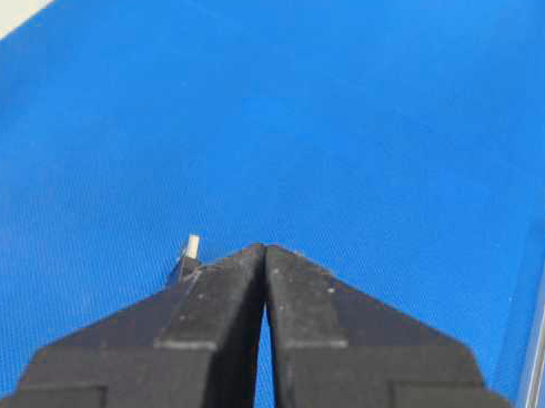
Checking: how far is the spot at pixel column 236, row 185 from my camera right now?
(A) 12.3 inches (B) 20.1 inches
A
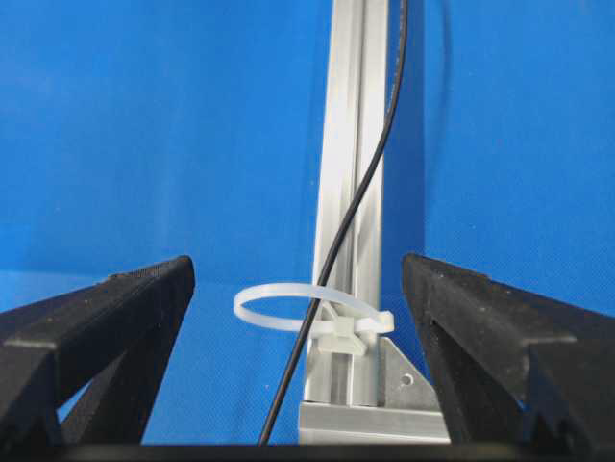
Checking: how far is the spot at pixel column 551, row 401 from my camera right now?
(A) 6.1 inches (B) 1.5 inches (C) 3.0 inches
C
